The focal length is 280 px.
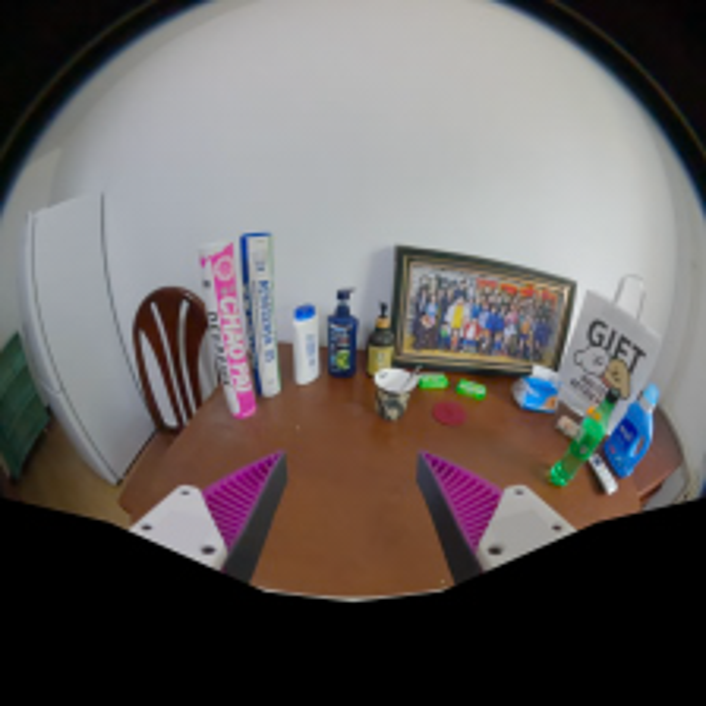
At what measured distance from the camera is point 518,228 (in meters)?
0.674

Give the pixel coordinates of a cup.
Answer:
[395,392]

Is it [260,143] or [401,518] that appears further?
[260,143]

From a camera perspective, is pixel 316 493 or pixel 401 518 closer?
pixel 401 518

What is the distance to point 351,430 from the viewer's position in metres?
0.596

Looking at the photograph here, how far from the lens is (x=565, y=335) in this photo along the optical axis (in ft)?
2.328

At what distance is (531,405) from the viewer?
639mm

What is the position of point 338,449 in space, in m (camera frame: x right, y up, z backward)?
(-0.030, -0.200, -0.545)

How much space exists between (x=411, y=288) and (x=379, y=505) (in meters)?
0.563

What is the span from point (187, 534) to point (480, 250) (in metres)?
0.874

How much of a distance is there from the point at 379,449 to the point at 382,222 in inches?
23.52

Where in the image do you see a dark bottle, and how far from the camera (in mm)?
(341, 332), 694 mm

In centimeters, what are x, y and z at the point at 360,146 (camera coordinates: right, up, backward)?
(2.1, 57.9, -61.6)

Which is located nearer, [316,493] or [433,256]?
[316,493]

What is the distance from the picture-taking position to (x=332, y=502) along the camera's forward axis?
432 mm

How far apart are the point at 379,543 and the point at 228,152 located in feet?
3.503

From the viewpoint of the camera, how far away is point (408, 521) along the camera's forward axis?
0.399 metres

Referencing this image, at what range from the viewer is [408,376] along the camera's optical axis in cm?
63.4

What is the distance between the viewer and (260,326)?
577 millimetres
